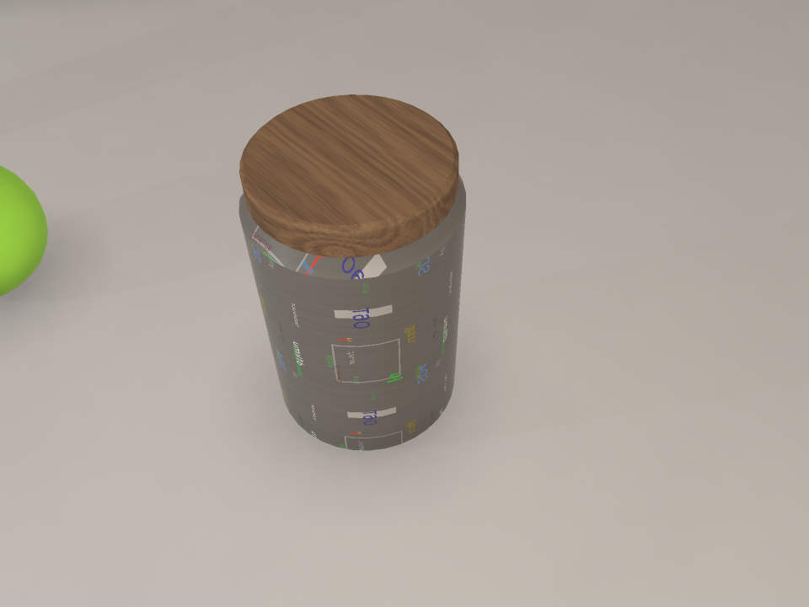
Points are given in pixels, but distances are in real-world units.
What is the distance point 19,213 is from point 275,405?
0.166 m

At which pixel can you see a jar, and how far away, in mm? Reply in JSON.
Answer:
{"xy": [357, 264], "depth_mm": 250}

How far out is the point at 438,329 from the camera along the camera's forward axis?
0.965ft

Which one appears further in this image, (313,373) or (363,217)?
(313,373)

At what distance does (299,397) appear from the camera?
0.321 m

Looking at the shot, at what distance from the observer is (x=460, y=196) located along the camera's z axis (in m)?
0.274

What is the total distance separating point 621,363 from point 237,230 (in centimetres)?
23.3

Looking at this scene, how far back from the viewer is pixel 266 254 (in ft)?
0.846

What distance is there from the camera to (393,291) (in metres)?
0.259

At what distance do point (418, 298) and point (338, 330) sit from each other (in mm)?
32

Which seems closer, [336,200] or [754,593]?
[336,200]

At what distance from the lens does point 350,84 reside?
54.4cm

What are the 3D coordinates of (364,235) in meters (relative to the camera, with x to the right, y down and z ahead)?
(-0.013, -0.022, 0.240)

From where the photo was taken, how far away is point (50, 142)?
19.76 inches

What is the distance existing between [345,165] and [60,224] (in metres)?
0.267

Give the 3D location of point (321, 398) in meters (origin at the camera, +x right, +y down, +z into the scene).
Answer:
(-0.035, 0.040, 0.310)

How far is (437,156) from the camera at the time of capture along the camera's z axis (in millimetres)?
262

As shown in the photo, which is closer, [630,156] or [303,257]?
[303,257]
